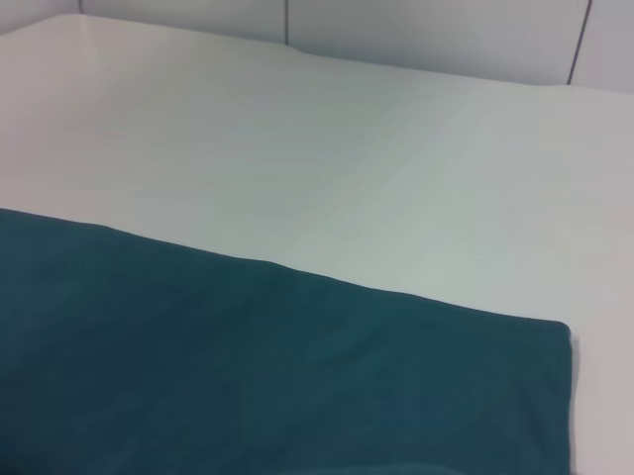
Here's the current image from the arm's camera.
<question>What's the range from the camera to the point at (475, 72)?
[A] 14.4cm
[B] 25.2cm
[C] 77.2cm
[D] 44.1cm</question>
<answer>C</answer>
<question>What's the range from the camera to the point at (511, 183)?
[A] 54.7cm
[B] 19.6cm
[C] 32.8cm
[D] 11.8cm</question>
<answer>A</answer>
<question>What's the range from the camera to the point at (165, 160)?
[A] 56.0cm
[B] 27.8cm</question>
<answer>A</answer>
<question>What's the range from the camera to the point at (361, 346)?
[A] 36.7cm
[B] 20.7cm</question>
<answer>A</answer>
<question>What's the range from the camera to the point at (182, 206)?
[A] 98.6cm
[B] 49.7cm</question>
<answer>B</answer>
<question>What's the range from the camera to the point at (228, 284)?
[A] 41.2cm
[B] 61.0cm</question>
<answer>A</answer>
